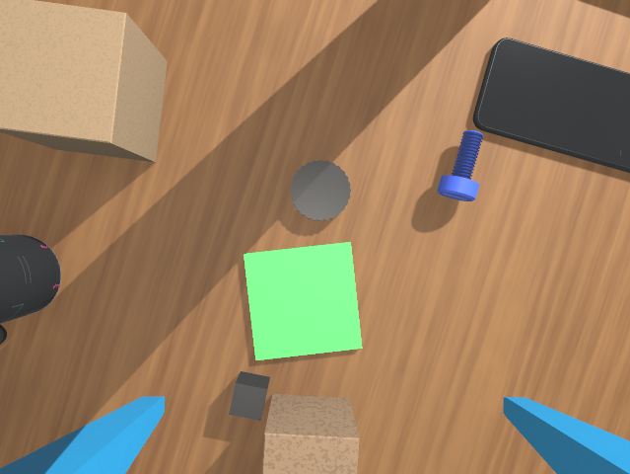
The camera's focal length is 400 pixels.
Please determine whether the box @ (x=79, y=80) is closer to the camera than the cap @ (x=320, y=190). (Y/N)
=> Y
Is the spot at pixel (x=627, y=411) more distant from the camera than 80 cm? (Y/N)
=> N
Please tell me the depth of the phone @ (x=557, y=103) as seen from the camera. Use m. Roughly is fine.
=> 0.33 m
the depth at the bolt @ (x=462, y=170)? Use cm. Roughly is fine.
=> 32 cm
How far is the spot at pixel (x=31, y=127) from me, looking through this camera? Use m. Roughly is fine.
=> 0.25 m
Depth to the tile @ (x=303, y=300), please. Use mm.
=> 331 mm
